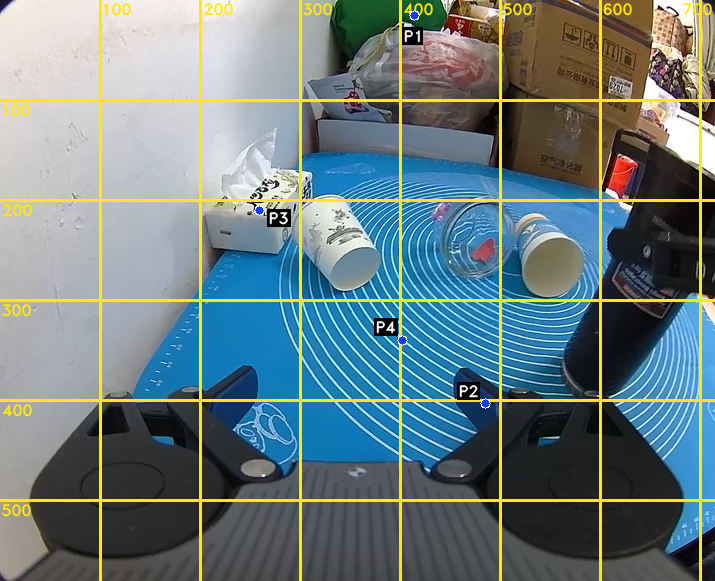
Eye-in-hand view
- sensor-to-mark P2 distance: 10.9 centimeters
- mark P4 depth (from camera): 27.0 centimeters
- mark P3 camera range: 33.1 centimeters
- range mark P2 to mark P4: 16.1 centimeters
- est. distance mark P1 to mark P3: 63.8 centimeters
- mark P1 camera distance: 56.0 centimeters
